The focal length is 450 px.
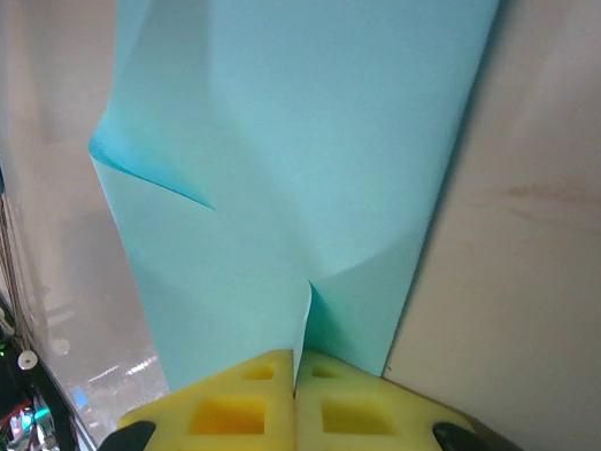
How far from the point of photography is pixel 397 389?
0.245ft

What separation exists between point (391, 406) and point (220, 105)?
6.4 centimetres

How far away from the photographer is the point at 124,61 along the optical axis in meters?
0.12

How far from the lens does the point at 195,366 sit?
13.0 cm

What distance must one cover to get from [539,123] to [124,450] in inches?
2.53

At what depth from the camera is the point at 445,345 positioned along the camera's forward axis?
68 mm

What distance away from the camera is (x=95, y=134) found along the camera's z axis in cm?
13.7

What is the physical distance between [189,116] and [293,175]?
0.03 m

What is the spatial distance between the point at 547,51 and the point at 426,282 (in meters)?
0.03

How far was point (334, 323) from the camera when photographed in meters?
0.08

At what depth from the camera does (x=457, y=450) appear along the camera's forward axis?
58mm

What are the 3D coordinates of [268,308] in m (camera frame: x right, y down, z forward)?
(-0.007, 0.018, 0.097)

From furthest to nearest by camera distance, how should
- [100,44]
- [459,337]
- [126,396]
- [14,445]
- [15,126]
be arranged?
[14,445] > [15,126] > [126,396] > [100,44] > [459,337]

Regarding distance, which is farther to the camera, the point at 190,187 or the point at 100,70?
the point at 100,70

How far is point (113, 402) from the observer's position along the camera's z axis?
0.714 feet

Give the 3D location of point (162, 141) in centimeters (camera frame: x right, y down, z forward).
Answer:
(-3.4, -2.1, 11.0)

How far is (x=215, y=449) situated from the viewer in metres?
0.06

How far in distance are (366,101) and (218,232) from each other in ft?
0.17

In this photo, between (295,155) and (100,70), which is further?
(100,70)

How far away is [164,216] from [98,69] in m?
0.05

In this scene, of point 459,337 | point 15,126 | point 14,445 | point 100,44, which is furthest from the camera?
point 14,445

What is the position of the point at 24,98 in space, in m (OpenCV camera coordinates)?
(-0.124, -0.057, 0.196)

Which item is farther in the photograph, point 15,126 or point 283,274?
point 15,126
